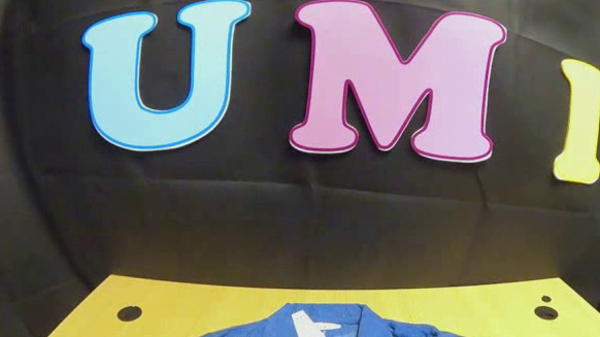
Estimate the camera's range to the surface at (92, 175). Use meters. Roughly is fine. 0.58 meters or so.
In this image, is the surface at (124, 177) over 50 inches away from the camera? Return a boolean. false
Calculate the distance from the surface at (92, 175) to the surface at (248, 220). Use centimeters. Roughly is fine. Somewhere around 35 centimeters.
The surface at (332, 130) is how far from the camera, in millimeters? It's roughly 534 millimeters from the lens.
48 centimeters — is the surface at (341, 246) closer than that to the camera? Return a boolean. false
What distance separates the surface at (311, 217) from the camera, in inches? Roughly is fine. That's 23 inches.
